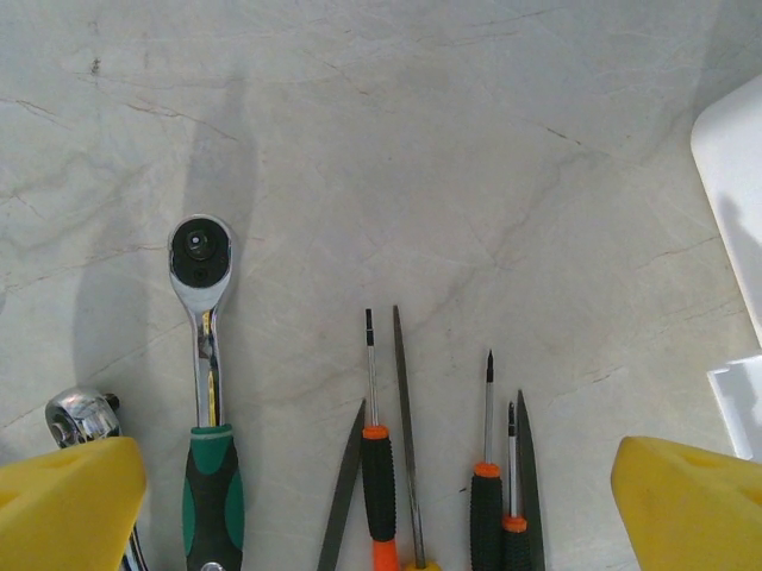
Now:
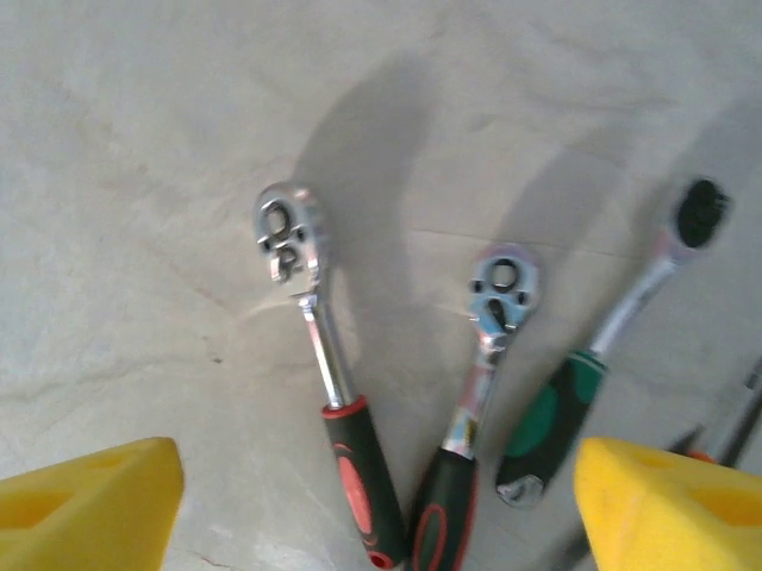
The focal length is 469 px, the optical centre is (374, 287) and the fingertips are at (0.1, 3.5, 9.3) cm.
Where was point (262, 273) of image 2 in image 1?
out of view
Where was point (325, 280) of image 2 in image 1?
out of view
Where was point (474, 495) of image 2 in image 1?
out of view
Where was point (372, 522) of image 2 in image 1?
out of view
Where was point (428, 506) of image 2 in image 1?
out of view
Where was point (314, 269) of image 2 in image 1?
out of view
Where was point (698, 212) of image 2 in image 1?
[190, 254]
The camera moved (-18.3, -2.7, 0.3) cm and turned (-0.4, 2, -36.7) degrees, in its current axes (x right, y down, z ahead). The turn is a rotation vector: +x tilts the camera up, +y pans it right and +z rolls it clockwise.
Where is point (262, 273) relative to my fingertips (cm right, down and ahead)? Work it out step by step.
In image 1: out of view, so can't triangulate
Depth: about 18.3 cm
Right of the camera = (x - centre x) * depth / focal length = (262 - 374) * 18.3 / 469 = -4.4 cm
Down from the camera = (y - centre y) * depth / focal length = (273 - 287) * 18.3 / 469 = -0.5 cm
From the fingertips = (right, down, depth) - fingertips = (-4.4, -0.5, 18.3) - (0.1, 3.5, 9.3) = (-4.5, -4.0, 9.0) cm
Is that point where the fingertips would close? no
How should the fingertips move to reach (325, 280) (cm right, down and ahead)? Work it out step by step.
In image 1: out of view, so can't triangulate
Depth: about 17.3 cm
Right of the camera = (x - centre x) * depth / focal length = (325 - 374) * 17.3 / 469 = -1.8 cm
Down from the camera = (y - centre y) * depth / focal length = (280 - 287) * 17.3 / 469 = -0.3 cm
From the fingertips = (right, down, depth) - fingertips = (-1.8, -0.3, 17.3) - (0.1, 3.5, 9.3) = (-1.9, -3.8, 8.0) cm
Is that point where the fingertips would close? no
